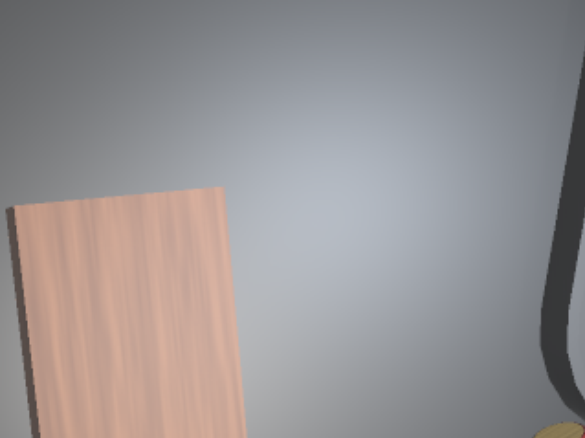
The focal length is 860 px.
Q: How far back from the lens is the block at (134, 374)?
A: 0.175 m
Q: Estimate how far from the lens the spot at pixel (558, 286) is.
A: 0.241 m
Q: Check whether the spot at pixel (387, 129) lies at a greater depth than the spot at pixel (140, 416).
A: yes
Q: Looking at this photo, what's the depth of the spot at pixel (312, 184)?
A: 0.220 m
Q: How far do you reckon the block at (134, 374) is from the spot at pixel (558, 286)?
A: 0.123 m
